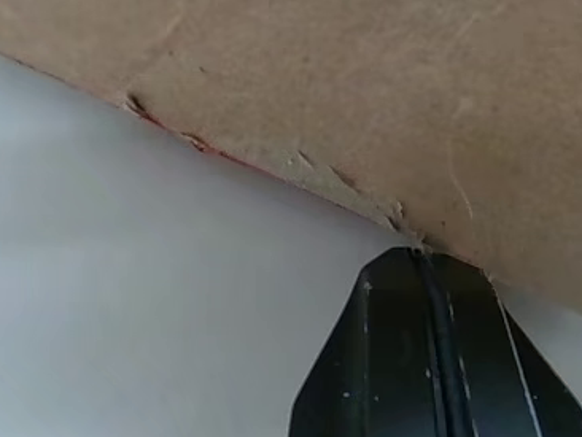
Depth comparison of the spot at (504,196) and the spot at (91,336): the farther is the spot at (91,336).
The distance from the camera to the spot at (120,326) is four inches.
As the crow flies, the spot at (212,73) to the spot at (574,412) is two inches.
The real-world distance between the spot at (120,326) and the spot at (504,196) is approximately two inches.
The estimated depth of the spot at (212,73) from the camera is three inches.
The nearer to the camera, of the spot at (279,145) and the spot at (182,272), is the spot at (279,145).
